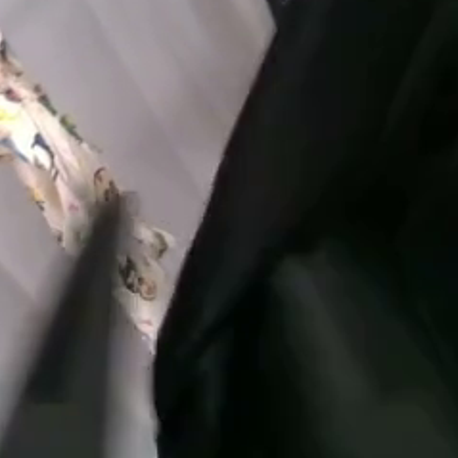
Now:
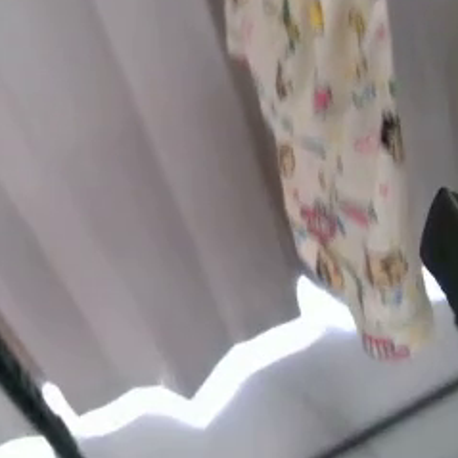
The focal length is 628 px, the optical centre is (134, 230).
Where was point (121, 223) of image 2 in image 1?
[2, 355]
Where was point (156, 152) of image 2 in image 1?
[16, 279]
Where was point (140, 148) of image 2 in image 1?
out of view
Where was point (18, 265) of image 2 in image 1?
out of view
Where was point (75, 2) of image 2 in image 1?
out of view
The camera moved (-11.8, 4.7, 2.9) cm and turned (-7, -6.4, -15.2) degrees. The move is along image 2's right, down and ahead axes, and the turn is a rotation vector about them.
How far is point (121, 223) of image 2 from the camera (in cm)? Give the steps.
Same point in image 1: (2, 355)
Lens distortion: small
Without the rotation = (2, 355) rotated by (7, 6.4, 15.2) degrees = (57, 248)
Shift in x = 57 - 121 = -64 px
Pixels from centre = 57 - 134 = -77 px
Depth = (focal length · move right - pixels from centre · move ahead) / shift = (628 · (-11.8) - (-77) · 2.9) / (-64) = (-7410.4 - (-223.3)) / (-64) = -7187.1 / (-64) = 112.3 cm
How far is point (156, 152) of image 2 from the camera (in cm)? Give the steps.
Same point in image 1: (16, 279)
Lens distortion: small
Without the rotation = (16, 279) rotated by (7, 6.4, 15.2) degrees = (88, 180)
Shift in x = 88 - 156 = -68 px
Pixels from centre = 88 - 134 = -46 px
Depth = (focal length · move right - pixels from centre · move ahead) / shift = (628 · (-11.8) - (-46) · 2.9) / (-68) = (-7410.4 - (-133.4)) / (-68) = -7277 / (-68) = 107.0 cm
